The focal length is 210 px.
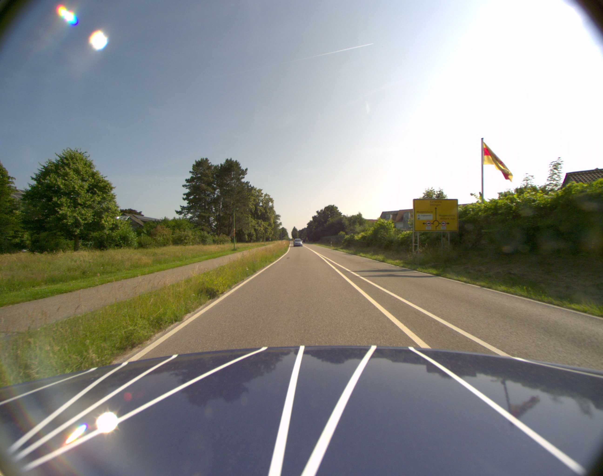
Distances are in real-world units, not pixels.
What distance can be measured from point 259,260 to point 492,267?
36.8 ft

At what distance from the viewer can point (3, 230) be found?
1746 cm

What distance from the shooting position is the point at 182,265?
42.2 ft

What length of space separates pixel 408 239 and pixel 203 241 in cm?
3031

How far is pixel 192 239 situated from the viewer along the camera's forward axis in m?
29.5

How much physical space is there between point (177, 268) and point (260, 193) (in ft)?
205

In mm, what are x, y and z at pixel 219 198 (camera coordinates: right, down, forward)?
(-17628, -8760, 44704)

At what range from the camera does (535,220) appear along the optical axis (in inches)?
328

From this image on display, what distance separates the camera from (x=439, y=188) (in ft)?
67.2

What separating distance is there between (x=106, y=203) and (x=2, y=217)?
981 cm

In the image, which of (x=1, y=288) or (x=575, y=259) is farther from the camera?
(x=575, y=259)

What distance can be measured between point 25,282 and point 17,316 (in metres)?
2.71

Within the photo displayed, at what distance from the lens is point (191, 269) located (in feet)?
36.7

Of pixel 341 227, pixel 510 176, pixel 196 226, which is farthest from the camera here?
pixel 341 227

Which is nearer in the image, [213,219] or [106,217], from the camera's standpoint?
[106,217]

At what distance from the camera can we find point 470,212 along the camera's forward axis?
11984 millimetres

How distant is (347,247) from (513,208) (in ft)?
68.7

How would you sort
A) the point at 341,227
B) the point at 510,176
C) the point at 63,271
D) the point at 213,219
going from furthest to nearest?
the point at 341,227 > the point at 213,219 > the point at 510,176 > the point at 63,271

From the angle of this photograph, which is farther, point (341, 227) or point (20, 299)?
point (341, 227)

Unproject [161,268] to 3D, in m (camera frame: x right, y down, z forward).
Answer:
(-7.55, 1.48, 11.31)

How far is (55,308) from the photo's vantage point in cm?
507

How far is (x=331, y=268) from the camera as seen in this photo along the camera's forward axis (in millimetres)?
11618

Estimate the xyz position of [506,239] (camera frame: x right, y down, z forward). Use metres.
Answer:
(8.82, -0.03, 9.16)
